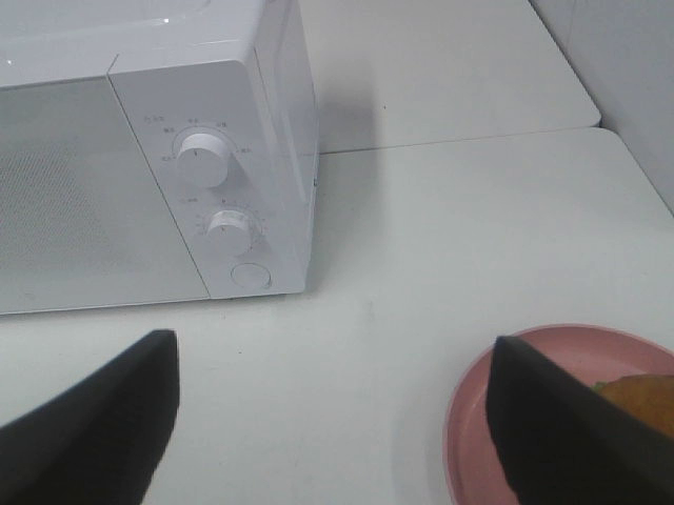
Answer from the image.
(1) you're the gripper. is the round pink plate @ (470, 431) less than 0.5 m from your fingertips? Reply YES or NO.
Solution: YES
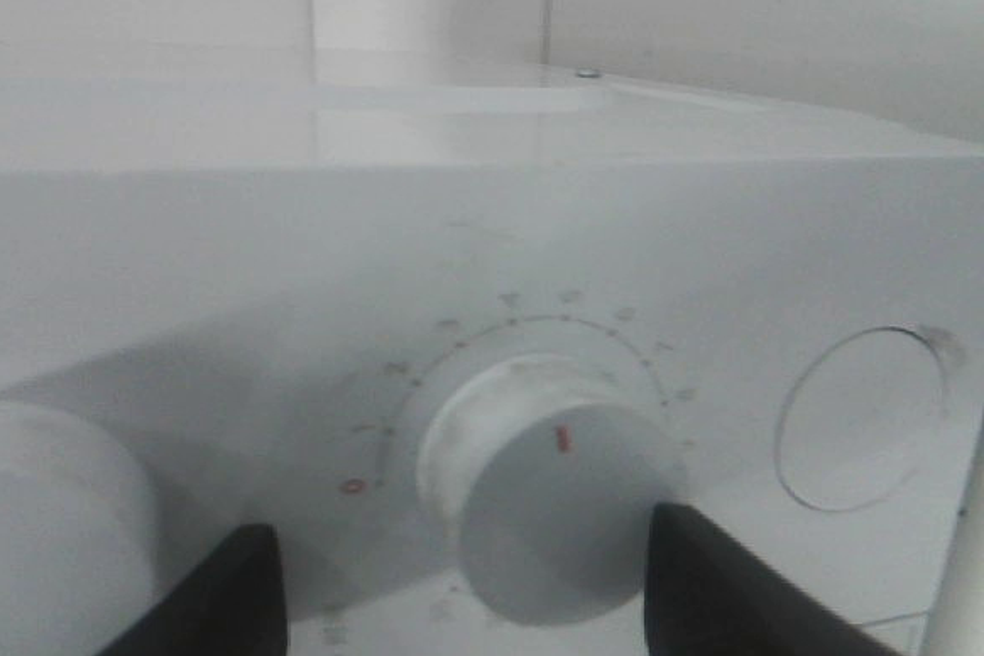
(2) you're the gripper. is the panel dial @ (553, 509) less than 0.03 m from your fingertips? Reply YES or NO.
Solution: YES
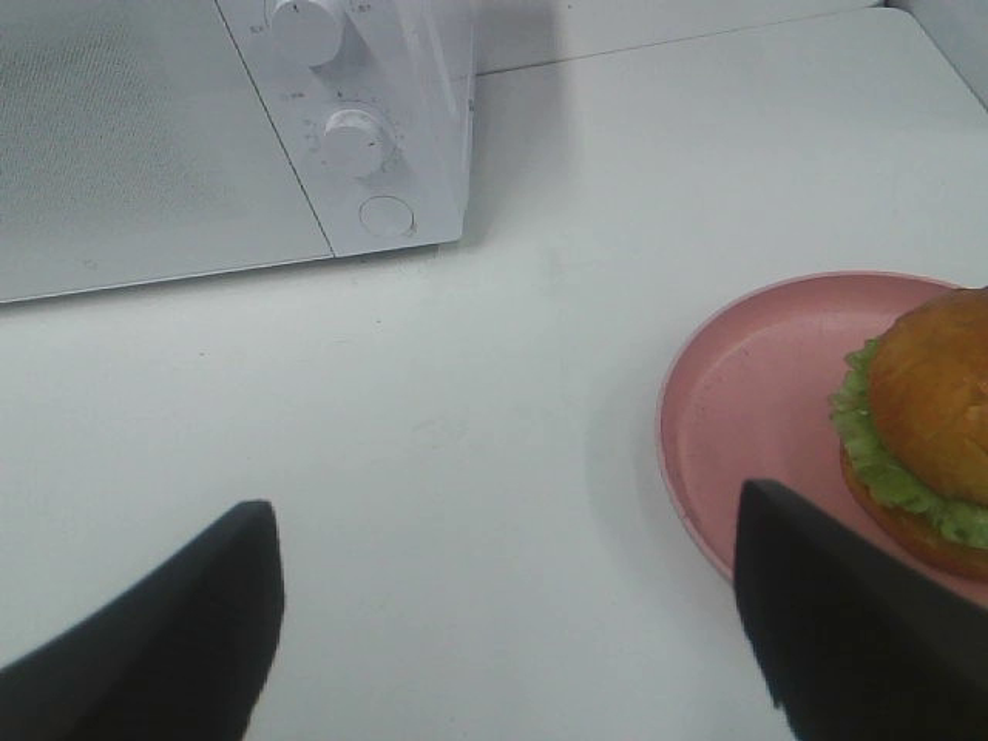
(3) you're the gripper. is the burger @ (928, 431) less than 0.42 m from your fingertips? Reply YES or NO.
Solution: YES
